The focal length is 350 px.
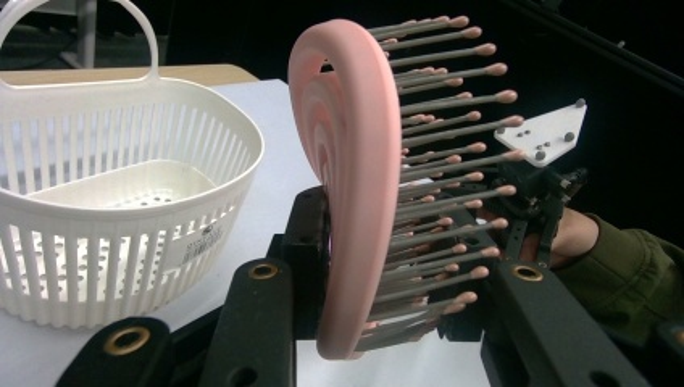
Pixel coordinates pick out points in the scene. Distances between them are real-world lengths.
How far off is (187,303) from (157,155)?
0.407 ft

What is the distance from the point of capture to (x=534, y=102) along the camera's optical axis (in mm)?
1185

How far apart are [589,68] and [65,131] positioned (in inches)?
52.94

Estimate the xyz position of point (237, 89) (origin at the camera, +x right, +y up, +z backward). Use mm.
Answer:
(-159, 159, -533)

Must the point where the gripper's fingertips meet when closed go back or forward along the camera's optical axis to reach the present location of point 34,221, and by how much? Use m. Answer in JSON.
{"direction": "forward", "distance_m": 0.027}

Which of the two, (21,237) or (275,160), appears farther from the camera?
(275,160)

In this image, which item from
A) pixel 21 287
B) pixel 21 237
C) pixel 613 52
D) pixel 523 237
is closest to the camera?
pixel 21 237

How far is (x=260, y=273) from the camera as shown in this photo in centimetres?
7.3

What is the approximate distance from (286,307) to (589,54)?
1367mm

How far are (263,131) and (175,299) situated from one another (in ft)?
0.911

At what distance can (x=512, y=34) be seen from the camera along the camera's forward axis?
1.159 m

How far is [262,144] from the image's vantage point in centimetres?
23.5

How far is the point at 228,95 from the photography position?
1.656 ft

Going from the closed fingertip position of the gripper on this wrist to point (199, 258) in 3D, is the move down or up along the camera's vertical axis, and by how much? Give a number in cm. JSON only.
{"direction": "down", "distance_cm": 3.4}

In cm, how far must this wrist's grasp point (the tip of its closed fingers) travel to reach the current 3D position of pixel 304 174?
31.9

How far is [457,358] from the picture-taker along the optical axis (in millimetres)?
302

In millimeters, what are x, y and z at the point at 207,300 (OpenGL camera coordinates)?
(-95, -75, -246)

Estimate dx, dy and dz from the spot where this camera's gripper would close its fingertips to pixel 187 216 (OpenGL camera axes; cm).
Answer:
(-8.8, -0.4, -6.4)

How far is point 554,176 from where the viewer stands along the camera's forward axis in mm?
271

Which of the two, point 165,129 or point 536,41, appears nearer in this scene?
point 165,129

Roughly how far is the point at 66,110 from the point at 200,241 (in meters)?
0.110

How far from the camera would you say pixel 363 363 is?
26.0 centimetres

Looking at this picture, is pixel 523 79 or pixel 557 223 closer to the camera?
pixel 557 223

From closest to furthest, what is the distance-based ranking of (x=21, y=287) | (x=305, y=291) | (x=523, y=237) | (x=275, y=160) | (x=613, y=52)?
(x=305, y=291)
(x=21, y=287)
(x=523, y=237)
(x=275, y=160)
(x=613, y=52)

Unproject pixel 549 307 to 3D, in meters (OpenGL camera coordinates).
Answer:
(0.037, -0.020, -0.062)

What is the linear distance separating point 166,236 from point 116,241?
0.075 feet

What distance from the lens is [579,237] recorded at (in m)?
0.300
